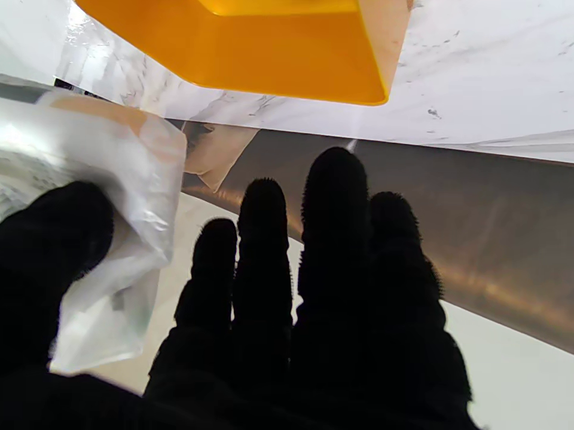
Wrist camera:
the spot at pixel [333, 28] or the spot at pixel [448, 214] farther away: The spot at pixel [448, 214]
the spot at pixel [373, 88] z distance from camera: 20.3 centimetres
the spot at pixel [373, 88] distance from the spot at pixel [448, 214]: 28.1 centimetres
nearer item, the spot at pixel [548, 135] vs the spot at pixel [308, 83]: The spot at pixel [308, 83]
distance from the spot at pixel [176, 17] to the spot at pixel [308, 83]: 11.3 centimetres
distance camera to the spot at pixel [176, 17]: 23.5 centimetres
